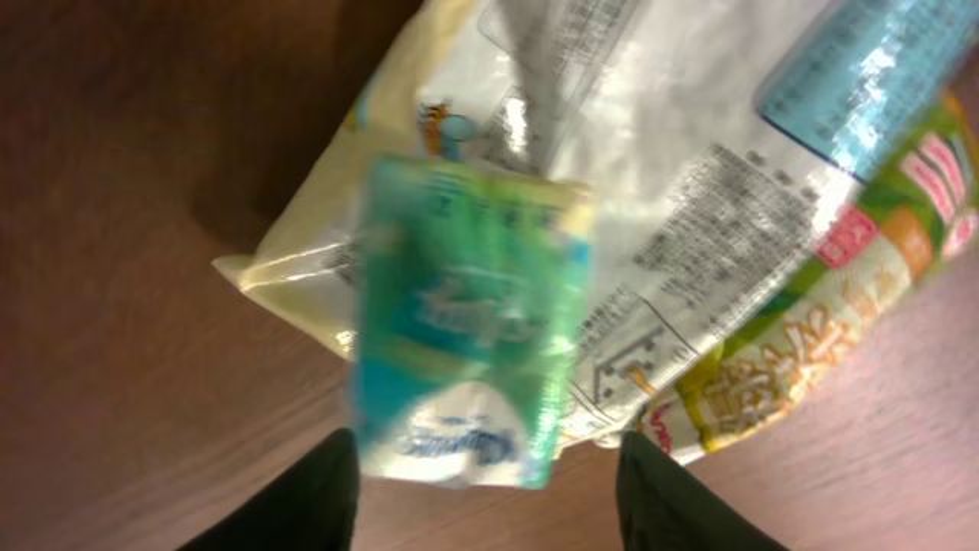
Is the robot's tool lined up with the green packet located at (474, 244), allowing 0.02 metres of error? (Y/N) N.
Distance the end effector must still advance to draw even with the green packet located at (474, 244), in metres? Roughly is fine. 0.02 metres along the approach axis.
